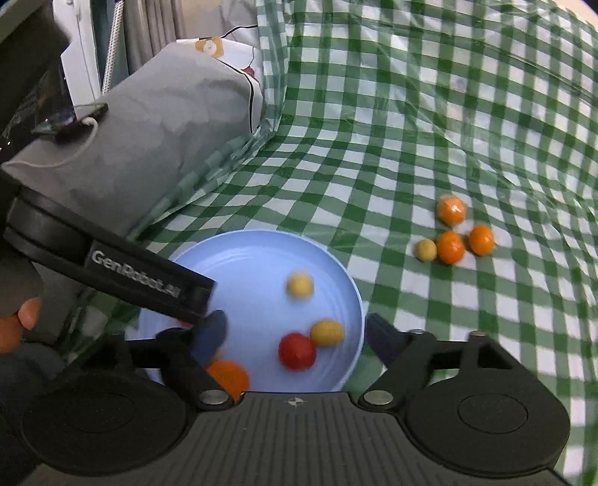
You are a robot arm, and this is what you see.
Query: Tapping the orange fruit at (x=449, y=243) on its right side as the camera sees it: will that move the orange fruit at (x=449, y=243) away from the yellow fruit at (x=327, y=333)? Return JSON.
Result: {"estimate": "no"}
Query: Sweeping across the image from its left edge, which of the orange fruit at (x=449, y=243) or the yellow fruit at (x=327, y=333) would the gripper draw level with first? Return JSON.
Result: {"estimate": "the yellow fruit"}
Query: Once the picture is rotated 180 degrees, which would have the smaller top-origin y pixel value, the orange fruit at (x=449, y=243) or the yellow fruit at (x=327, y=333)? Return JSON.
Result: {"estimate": "the yellow fruit"}
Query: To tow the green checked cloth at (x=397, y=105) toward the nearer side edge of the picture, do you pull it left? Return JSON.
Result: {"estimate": "no"}
